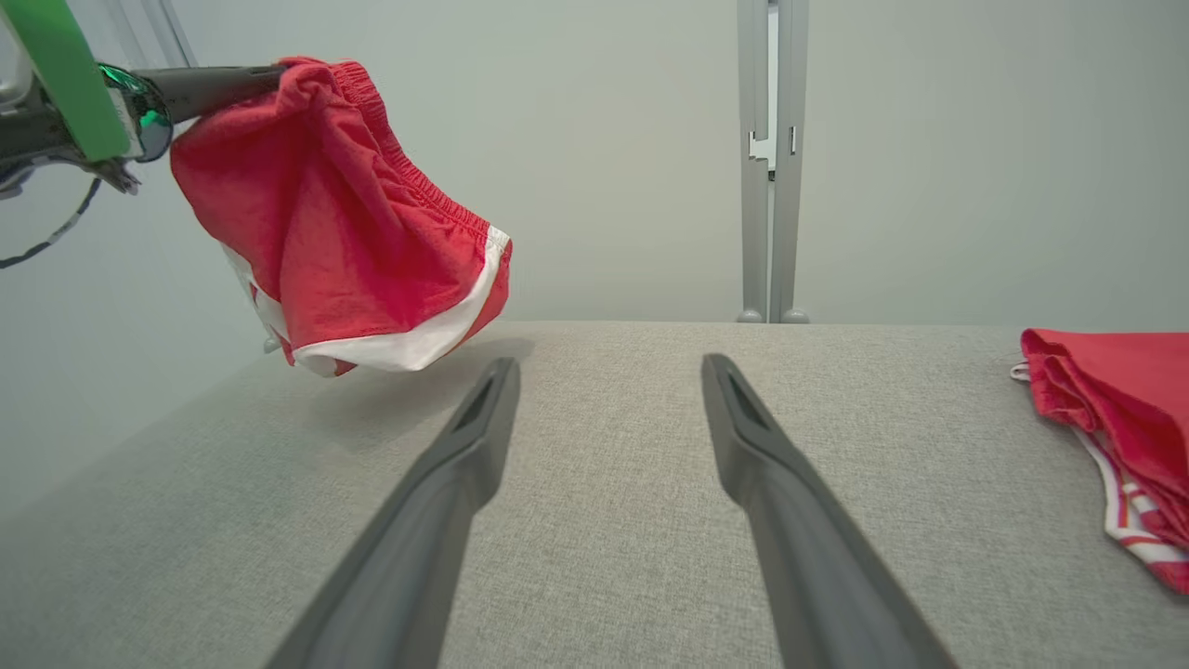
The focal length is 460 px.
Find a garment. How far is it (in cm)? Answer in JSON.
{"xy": [369, 261], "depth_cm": 33.2}
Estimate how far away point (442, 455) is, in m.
0.080
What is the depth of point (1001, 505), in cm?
21.8
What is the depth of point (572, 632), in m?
0.201
